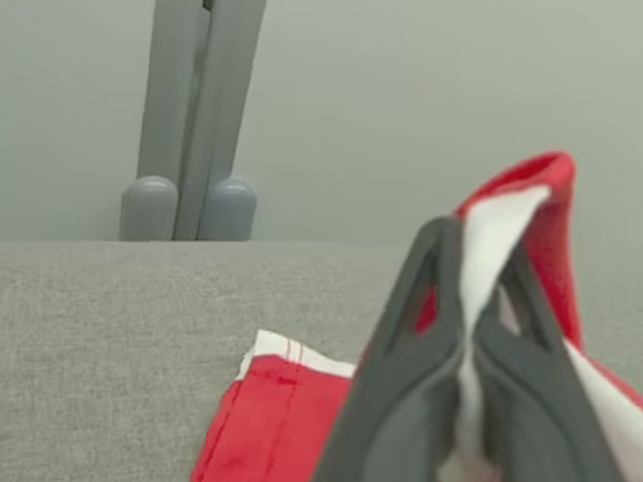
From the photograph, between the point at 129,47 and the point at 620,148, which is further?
the point at 620,148

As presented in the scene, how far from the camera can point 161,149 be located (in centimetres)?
61.9

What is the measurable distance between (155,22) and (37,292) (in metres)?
0.309

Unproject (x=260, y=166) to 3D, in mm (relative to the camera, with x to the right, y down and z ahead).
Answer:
(-50, -64, 654)

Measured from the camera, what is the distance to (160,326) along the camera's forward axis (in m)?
0.296

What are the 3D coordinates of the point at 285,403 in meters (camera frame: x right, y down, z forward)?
(-0.011, 0.055, 0.261)

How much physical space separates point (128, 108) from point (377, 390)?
546 millimetres

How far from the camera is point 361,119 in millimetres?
655

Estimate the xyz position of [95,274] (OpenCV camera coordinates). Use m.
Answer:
(-0.092, 0.014, 0.327)

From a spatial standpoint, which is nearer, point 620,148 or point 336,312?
point 336,312

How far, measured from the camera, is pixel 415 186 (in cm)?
71.6

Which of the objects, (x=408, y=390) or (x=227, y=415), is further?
(x=227, y=415)

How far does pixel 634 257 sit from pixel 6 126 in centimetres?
44.8

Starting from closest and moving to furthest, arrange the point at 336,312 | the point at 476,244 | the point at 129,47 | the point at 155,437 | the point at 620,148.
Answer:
the point at 476,244 → the point at 155,437 → the point at 336,312 → the point at 129,47 → the point at 620,148

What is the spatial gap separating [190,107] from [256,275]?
0.997 feet

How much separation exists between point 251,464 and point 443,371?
6.77 inches

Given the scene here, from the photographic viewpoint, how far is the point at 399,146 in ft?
2.245

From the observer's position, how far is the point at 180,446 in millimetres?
245

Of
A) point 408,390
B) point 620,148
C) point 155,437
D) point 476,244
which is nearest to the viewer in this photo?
point 408,390

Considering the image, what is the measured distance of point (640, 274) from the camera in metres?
0.415

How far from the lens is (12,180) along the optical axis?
1.955 feet

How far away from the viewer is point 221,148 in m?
0.632

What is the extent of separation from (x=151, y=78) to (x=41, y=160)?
0.338ft
